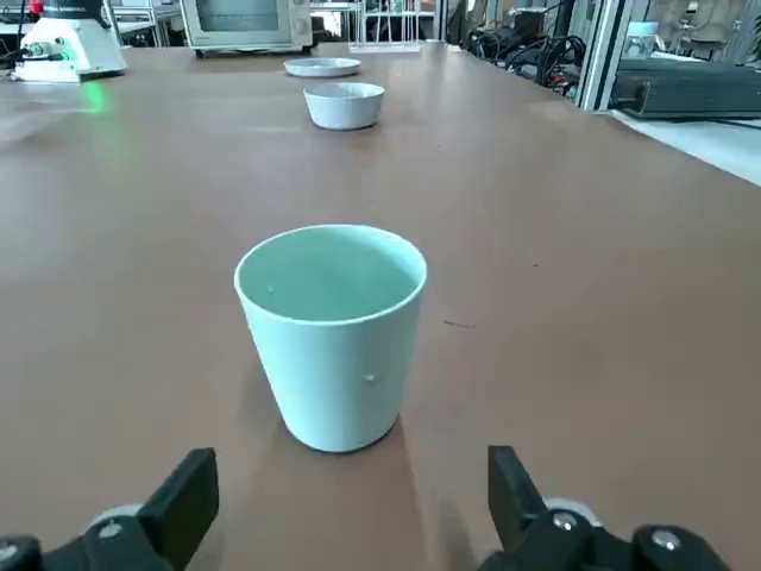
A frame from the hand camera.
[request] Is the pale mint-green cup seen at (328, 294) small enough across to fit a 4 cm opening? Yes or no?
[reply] no
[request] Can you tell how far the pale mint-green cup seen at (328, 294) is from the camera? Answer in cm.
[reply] 22.9 cm.
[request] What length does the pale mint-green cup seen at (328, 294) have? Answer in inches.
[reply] 4.0 in, roughly.
